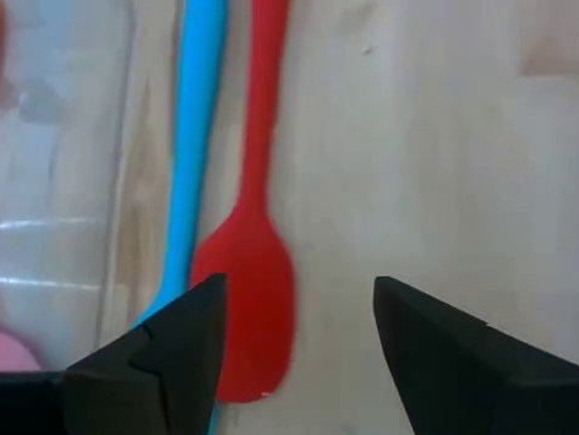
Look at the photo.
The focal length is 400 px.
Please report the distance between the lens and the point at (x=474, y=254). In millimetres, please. 147 millimetres.
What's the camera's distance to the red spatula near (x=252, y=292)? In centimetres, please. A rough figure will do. 15 centimetres.
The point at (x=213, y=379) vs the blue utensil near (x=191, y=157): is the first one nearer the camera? Yes.
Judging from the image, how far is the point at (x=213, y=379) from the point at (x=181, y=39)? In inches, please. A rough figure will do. 5 inches.
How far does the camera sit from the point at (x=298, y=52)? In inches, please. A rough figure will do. 6 inches.
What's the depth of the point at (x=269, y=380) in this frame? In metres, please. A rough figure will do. 0.15 metres.
